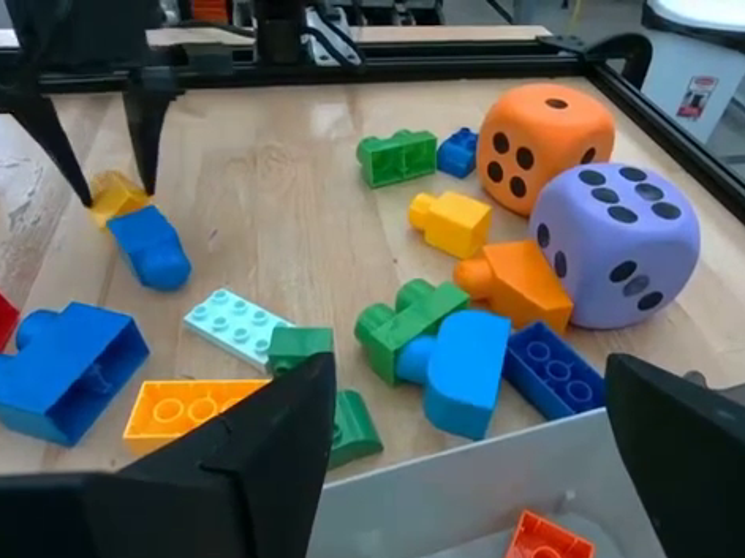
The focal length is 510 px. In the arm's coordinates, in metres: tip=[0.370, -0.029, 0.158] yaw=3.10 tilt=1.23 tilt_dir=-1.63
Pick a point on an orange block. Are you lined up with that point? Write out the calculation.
Orange block: at (508, 279)
Spot straight below the gripper: below the image
Offset right in the image ≈ 0.046 m
Offset up in the image ≈ 0.173 m
Image right, in the arm's axes = (cos(yaw), sin(yaw)) = (cos(3.10), sin(3.10)) = (-0.999, 0.042)
Image up, in the arm's axes = (-sin(yaw), cos(yaw)) = (-0.042, -0.999)
Move = offset right * image right + offset up * image up = 0.046 * (-0.999, 0.042) + 0.173 * (-0.042, -0.999) = (-0.053, -0.171) m
New position = tip + move = (0.370, -0.029) + (-0.053, -0.171) = (0.317, -0.200) m
Length of the move = sqrt((-0.053)^2 + (-0.171)^2) = 0.179 m
Lined up (within 0.02 m)? 0.179 >= 0.02, so no
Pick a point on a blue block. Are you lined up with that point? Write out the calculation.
Blue block: at (45, 388)
Spot straight below the gripper: below the image
Offset right in the image ≈ -0.185 m
Offset up in the image ≈ 0.078 m
Image right, in the arm's axes = (cos(yaw), sin(yaw)) = (cos(3.10), sin(3.10)) = (-0.999, 0.042)
Image up, in the arm's axes = (-sin(yaw), cos(yaw)) = (-0.042, -0.999)
Move = offset right * image right + offset up * image up = -0.185 * (-0.999, 0.042) + 0.078 * (-0.042, -0.999) = (0.182, -0.086) m
New position = tip + move = (0.370, -0.029) + (0.182, -0.086) = (0.552, -0.115) m
Length of the move = sqrt(0.182^2 + (-0.086)^2) = 0.201 m
Lined up (within 0.02 m)? 0.201 >= 0.02, so no
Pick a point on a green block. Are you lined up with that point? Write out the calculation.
Green block: at (399, 157)
Spot straight below the gripper: below the image
Offset right in the image ≈ -0.029 m
Offset up in the image ≈ 0.324 m
Image right, in the arm's axes = (cos(yaw), sin(yaw)) = (cos(3.10), sin(3.10)) = (-0.999, 0.042)
Image up, in the arm's axes = (-sin(yaw), cos(yaw)) = (-0.042, -0.999)
Move = offset right * image right + offset up * image up = -0.029 * (-0.999, 0.042) + 0.324 * (-0.042, -0.999) = (0.015, -0.325) m
New position = tip + move = (0.370, -0.029) + (0.015, -0.325) = (0.385, -0.354) m
Length of the move = sqrt(0.015^2 + (-0.325)^2) = 0.325 m
Lined up (within 0.02 m)? 0.325 >= 0.02, so no
